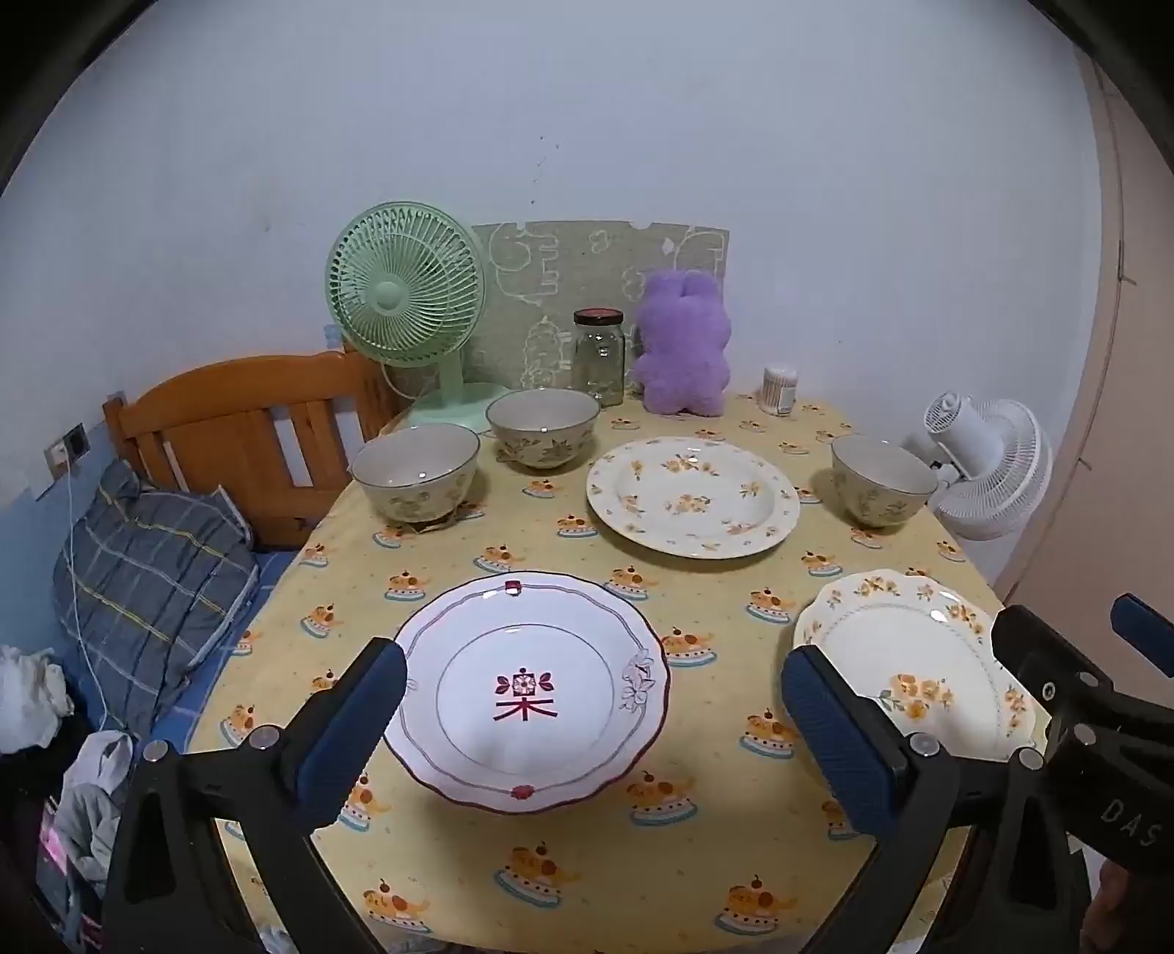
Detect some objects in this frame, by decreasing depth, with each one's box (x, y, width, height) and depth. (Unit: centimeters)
glass jar: [572, 307, 53, 100], 62.1 cm
purple plush toy: [632, 270, 99, 146], 59.3 cm
floral ceramic bowl: [486, 388, 113, 82], 53.4 cm
white plate: [587, 437, 214, 122], 46.1 cm
floral ceramic bowl: [351, 423, 129, 99], 44.7 cm
floral ceramic bowl: [831, 434, 107, 94], 44.4 cm
green fan: [326, 202, 180, 230], 42.8 cm
white plate: [795, 569, 240, 191], 28.2 cm
white plate: [384, 572, 285, 241], 27.4 cm

